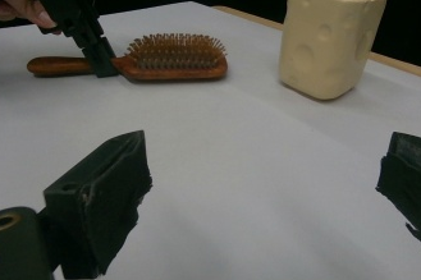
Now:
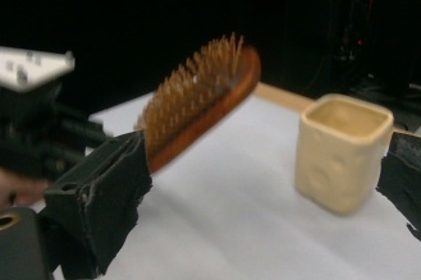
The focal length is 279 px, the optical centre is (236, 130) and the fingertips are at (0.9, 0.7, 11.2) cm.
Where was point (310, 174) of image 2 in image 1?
[294, 55]
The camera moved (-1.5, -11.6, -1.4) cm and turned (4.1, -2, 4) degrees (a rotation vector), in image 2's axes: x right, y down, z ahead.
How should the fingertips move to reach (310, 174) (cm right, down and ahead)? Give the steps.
In image 1: (294, 55)
Lens distortion: small
With the camera's turn undone = (294, 55) rotated by (-4.1, 2, -4) degrees = (299, 71)
Disparity in y = 71 − 174 = -103 px
Pixels from centre = 71 − 130 = -59 px
Depth = (focal length × move down − pixels from centre × move ahead) ÷ disparity = (279 × (-11.6) − (-59) × (-1.4)) ÷ (-103) = (-3236.4 − 82.6) ÷ (-103) = -3319 ÷ (-103) = 32.2 cm
Right of the camera = (x − centre x) × depth ÷ focal length = (310 − 236) × 32.2 ÷ 279 = 8.5 cm
Down from the camera = (y − centre y) × depth ÷ focal length = (174 − 130) × 32.2 ÷ 279 = 5.1 cm
Offset = (right, down, depth) − fingertips = (8.5, 5.1, 32.2) − (0.9, 0.7, 11.2) = (7.6, 4.4, 21.0) cm
Would the fingertips close on that exact spot? no
